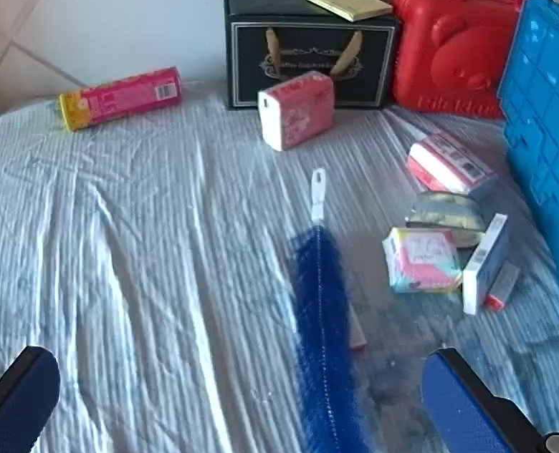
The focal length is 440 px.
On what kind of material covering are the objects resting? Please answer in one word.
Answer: Fabric
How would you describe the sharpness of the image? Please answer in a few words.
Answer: Somewhat soft and slightly blurry
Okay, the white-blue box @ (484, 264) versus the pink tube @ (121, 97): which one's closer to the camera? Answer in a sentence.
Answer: When the white-blue box @ (484, 264) and the pink tube @ (121, 97) are compared by distance to the camera, the closer is the white-blue box.
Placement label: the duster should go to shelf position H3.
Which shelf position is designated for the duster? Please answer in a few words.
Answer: Shelf position H3
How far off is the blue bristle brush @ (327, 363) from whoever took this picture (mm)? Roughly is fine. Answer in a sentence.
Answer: Measured from the camera, the blue bristle brush @ (327, 363) is 457 mm away.
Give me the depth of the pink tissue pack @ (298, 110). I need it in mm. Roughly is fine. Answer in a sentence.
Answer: The depth of the pink tissue pack @ (298, 110) is 658 mm.
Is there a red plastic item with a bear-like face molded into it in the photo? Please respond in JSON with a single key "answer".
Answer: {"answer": "yes"}
